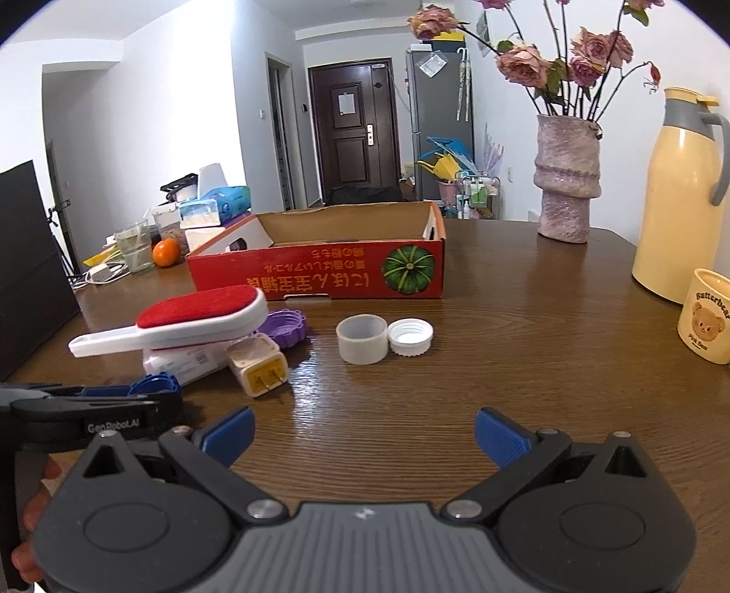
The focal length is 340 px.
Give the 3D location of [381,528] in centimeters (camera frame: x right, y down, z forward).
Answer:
(0.3, 3.4, 5.1)

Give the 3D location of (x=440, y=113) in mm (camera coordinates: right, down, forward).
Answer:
(668, -1933, 2537)

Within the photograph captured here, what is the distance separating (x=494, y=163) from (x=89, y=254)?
456.4 centimetres

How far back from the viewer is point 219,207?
56.2 centimetres

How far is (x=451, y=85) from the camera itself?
2.37m

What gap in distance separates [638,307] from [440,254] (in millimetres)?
280

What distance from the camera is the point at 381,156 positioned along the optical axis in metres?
4.33

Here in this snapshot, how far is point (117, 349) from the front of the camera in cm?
25.7

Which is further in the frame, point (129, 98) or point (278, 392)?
point (129, 98)

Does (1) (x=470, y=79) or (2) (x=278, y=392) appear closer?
(2) (x=278, y=392)

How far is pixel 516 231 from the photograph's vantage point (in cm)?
60.5

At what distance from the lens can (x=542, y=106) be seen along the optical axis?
1.22 metres

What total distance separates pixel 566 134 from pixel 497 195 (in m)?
1.60

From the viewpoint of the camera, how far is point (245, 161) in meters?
2.60

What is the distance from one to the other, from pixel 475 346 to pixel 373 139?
4.74 m

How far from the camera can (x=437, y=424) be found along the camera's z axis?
0.23 m

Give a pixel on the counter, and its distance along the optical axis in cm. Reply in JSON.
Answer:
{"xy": [525, 365], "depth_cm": 27.3}

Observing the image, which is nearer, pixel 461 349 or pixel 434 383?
pixel 434 383
